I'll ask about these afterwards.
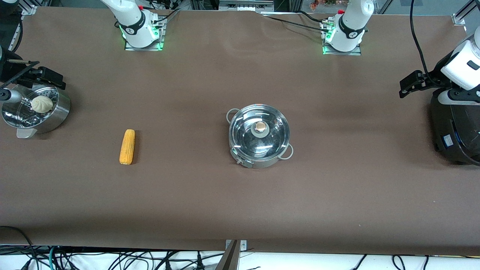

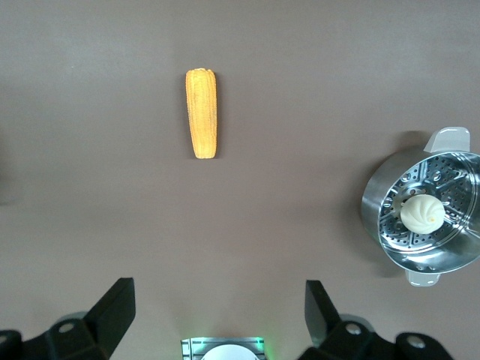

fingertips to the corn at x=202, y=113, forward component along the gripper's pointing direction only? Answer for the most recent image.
0.348 meters.
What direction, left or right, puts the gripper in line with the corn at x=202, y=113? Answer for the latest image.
Left.
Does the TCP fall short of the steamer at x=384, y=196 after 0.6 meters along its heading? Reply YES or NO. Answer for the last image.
NO.
